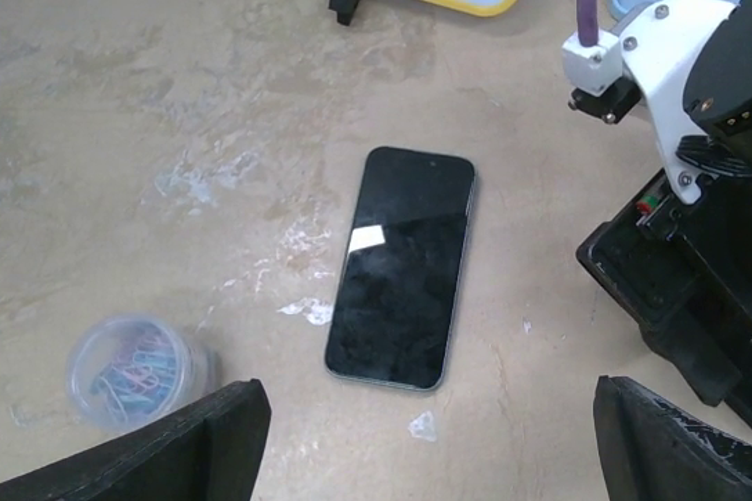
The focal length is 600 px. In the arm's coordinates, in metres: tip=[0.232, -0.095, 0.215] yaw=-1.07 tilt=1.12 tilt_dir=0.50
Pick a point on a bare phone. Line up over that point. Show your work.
Bare phone: at (408, 235)
Spot straight below the gripper: (446, 433)
Offset right in the image ≈ -0.023 m
Offset up in the image ≈ 0.115 m
Image right, in the arm's axes = (cos(yaw), sin(yaw)) = (cos(-1.07), sin(-1.07)) = (0.480, -0.877)
Image up, in the arm's axes = (-sin(yaw), cos(yaw)) = (0.877, 0.480)
Move = offset right × image right + offset up × image up = -0.023 × (0.480, -0.877) + 0.115 × (0.877, 0.480) = (0.090, 0.075) m
New position = tip + move = (0.232, -0.095) + (0.090, 0.075) = (0.322, -0.020) m
Distance to move = √(0.090² + 0.075²) = 0.117 m
Lined up already (within 0.02 m)? 0.117 ≥ 0.02, so no
